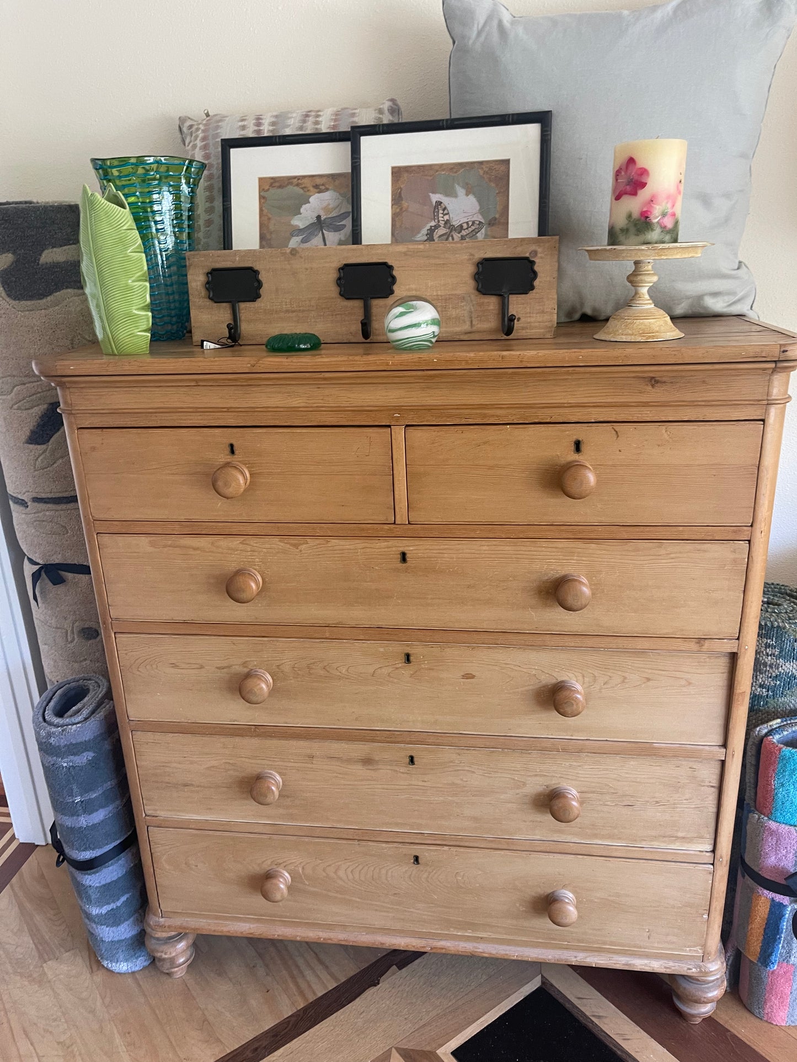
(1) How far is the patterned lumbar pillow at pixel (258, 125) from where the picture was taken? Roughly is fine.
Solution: 1.9 m.
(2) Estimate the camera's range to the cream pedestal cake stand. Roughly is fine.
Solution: 1.5 m.
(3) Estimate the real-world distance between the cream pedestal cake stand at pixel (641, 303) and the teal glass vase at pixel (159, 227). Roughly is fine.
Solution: 0.8 m.
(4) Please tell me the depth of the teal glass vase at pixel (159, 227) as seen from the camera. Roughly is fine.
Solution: 1.8 m.
